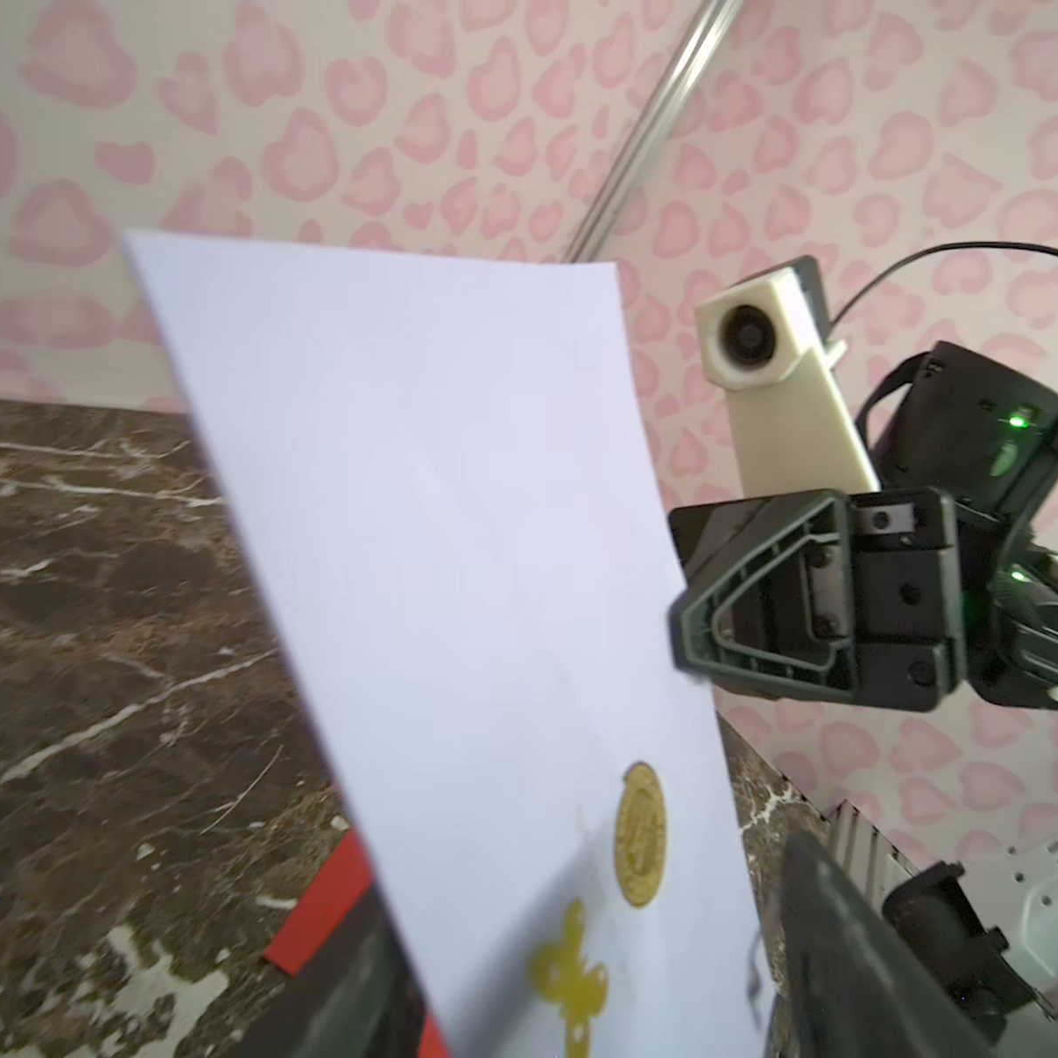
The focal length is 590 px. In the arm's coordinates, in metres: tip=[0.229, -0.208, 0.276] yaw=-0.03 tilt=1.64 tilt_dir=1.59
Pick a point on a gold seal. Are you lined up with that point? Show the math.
Gold seal: at (639, 835)
Spot straight below the gripper: (572, 908)
Offset right in the picture ≈ 0.017 m
Offset up in the picture ≈ 0.025 m
Picture right, in the arm's axes = (cos(yaw), sin(yaw)) = (cos(-0.03), sin(-0.03)) = (1.000, -0.030)
Picture up, in the arm's axes = (-sin(yaw), cos(yaw)) = (0.030, 1.000)
Move = offset right · picture right + offset up · picture up = 0.017 · (1.000, -0.030) + 0.025 · (0.030, 1.000) = (0.018, 0.024) m
Goal = tip + move = (0.229, -0.208) + (0.018, 0.024) = (0.247, -0.184) m
Distance to move = √(0.018² + 0.024²) = 0.030 m
Lined up (within 0.02 m)? 0.030 ≥ 0.02, so no
